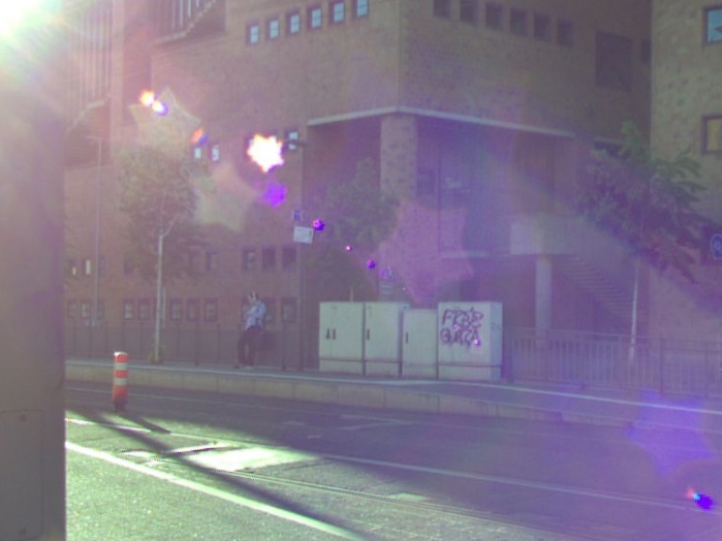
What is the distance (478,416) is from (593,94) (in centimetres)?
2930

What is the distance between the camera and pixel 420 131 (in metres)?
38.9

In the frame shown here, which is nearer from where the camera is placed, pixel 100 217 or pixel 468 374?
pixel 468 374

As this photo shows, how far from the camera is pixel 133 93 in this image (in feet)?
159

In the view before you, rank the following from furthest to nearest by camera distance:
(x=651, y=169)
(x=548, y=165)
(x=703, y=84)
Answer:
1. (x=548, y=165)
2. (x=703, y=84)
3. (x=651, y=169)

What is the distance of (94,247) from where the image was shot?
4906 centimetres

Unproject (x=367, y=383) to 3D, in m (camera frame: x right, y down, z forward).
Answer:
(0.13, 2.00, 18.65)

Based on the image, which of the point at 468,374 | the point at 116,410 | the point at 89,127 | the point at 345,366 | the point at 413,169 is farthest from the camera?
the point at 89,127

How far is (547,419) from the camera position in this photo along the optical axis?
1362 centimetres

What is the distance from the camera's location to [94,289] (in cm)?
4889

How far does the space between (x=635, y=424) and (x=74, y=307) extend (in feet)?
133

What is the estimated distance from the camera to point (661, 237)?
25.6 meters

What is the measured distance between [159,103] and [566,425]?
35509 millimetres

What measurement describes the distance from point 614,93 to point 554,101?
3.53 meters

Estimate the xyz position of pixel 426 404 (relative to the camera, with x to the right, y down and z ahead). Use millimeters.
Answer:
(958, 1896, 14917)

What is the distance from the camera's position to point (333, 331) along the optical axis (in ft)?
65.5

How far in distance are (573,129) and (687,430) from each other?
29.1 metres

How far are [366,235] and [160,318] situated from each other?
53.3 feet

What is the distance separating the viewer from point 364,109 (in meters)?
36.9

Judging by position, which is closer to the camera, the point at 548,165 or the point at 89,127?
the point at 548,165

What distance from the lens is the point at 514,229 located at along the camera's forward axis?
38240mm

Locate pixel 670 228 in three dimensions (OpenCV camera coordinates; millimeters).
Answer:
(8171, -1075, 26715)
